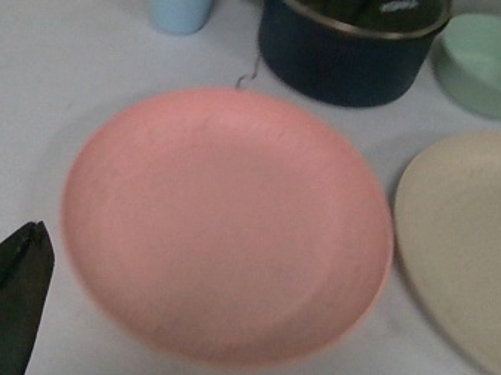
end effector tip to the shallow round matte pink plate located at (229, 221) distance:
13.1 inches
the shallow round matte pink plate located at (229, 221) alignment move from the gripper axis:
left: 0.3 inches, down: 8.6 inches
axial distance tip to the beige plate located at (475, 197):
11.5 inches
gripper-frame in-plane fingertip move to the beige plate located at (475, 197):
right: 7.5 inches, down: 9.1 inches
